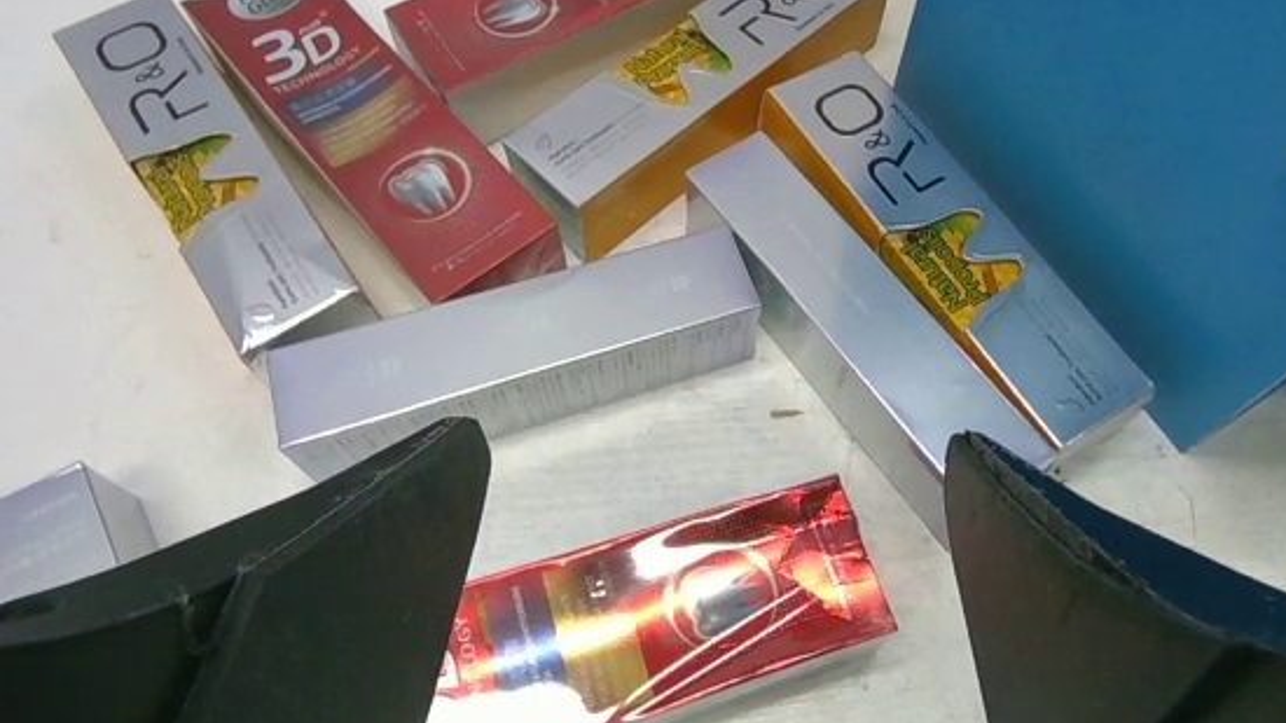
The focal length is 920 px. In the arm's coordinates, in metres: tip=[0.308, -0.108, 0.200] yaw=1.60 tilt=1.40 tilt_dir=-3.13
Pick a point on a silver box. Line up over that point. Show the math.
Silver box: pixel (543, 349)
Where the gripper would land: (702, 640)
Offset right in the picture ≈ -0.057 m
Offset up in the picture ≈ 0.094 m
Picture right, in the arm's axes = (cos(yaw), sin(yaw)) = (cos(1.60), sin(1.60)) = (-0.029, 1.000)
Picture up, in the arm's axes = (-sin(yaw), cos(yaw)) = (-1.000, -0.029)
Move = offset right × picture right + offset up × picture up = -0.057 × (-0.029, 1.000) + 0.094 × (-1.000, -0.029) = (-0.092, -0.060) m
Goal = tip + move = (0.308, -0.108) + (-0.092, -0.060) = (0.216, -0.168) m
Length of the move = √((-0.092)² + (-0.060)²) = 0.110 m
Lined up before moving (within 0.02 m)? 0.110 ≥ 0.02, so no
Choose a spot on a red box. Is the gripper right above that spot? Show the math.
Red box: pixel (403, 162)
Where the gripper would land: (702, 640)
Offset right in the picture ≈ -0.121 m
Offset up in the picture ≈ 0.175 m
Picture right, in the arm's axes = (cos(yaw), sin(yaw)) = (cos(1.60), sin(1.60)) = (-0.029, 1.000)
Picture up, in the arm's axes = (-sin(yaw), cos(yaw)) = (-1.000, -0.029)
Move = offset right × picture right + offset up × picture up = -0.121 × (-0.029, 1.000) + 0.175 × (-1.000, -0.029) = (-0.171, -0.126) m
Goal = tip + move = (0.308, -0.108) + (-0.171, -0.126) = (0.137, -0.234) m
Length of the move = √((-0.171)² + (-0.126)²) = 0.212 m
Lined up (within 0.02 m)? 0.212 ≥ 0.02, so no
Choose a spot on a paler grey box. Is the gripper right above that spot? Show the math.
Paler grey box: pixel (267, 267)
Where the gripper would land: (702, 640)
Offset right in the picture ≈ -0.159 m
Offset up in the picture ≈ 0.124 m
Picture right, in the arm's axes = (cos(yaw), sin(yaw)) = (cos(1.60), sin(1.60)) = (-0.029, 1.000)
Picture up, in the arm's axes = (-sin(yaw), cos(yaw)) = (-1.000, -0.029)
Move = offset right × picture right + offset up × picture up = -0.159 × (-0.029, 1.000) + 0.124 × (-1.000, -0.029) = (-0.119, -0.163) m
Goal = tip + move = (0.308, -0.108) + (-0.119, -0.163) = (0.189, -0.271) m
Length of the move = √((-0.119)² + (-0.163)²) = 0.202 m
Lined up (within 0.02 m)? 0.202 ≥ 0.02, so no
